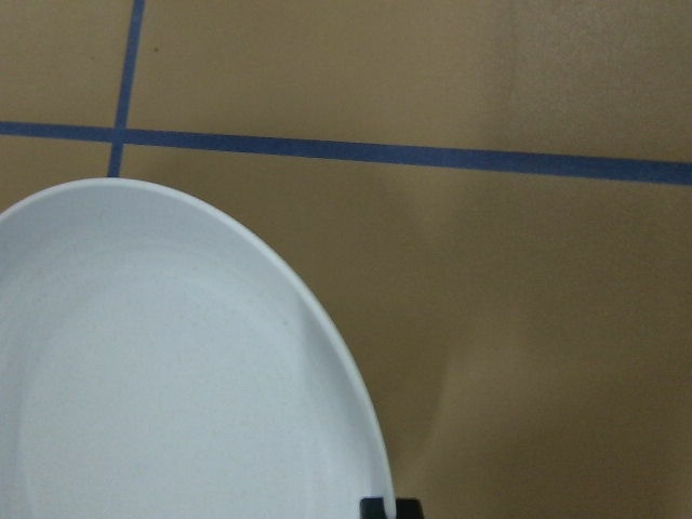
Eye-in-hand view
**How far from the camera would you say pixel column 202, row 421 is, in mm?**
191mm.

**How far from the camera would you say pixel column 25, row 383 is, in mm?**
214mm.

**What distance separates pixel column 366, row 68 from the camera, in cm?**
27.6cm.

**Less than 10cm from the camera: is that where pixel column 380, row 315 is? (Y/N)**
N.

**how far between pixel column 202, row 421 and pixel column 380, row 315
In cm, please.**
10.9cm.

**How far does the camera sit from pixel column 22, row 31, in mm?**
370mm.

